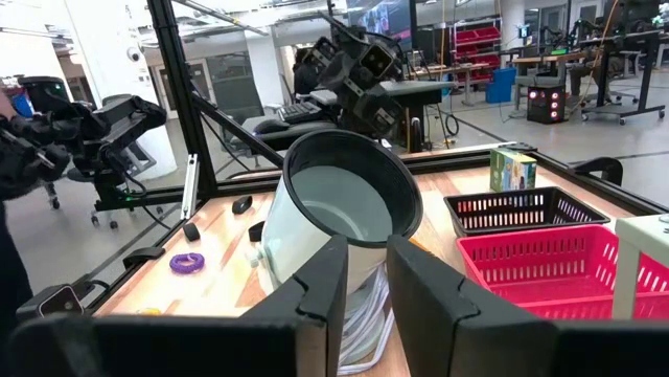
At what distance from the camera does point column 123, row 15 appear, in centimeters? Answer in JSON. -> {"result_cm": 358.5}
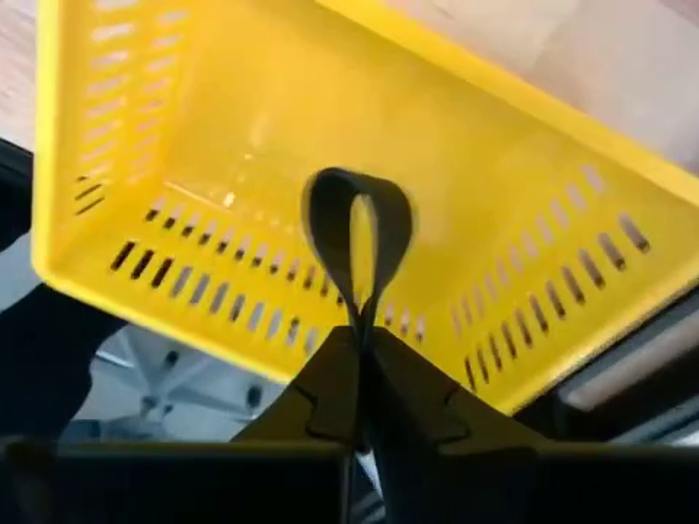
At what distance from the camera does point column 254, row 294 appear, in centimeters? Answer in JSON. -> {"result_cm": 16.8}
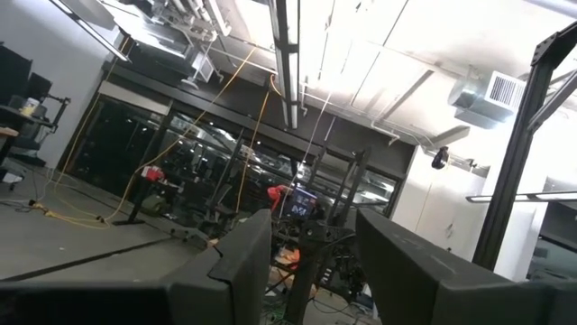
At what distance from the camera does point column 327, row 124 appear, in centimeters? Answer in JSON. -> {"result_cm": 523.0}
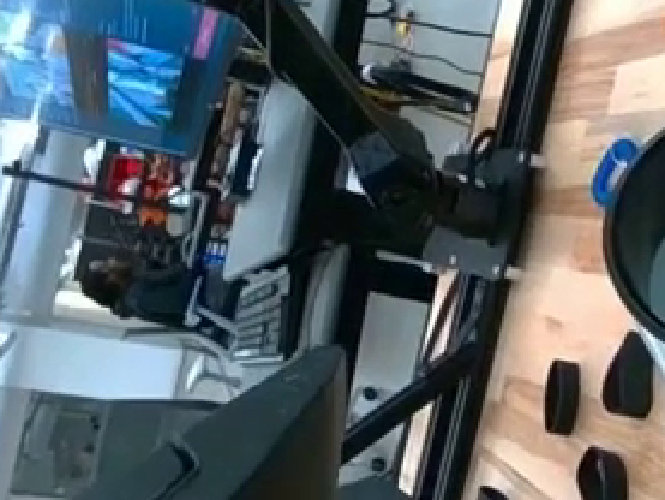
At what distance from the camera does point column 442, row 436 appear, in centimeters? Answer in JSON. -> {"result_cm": 76.9}
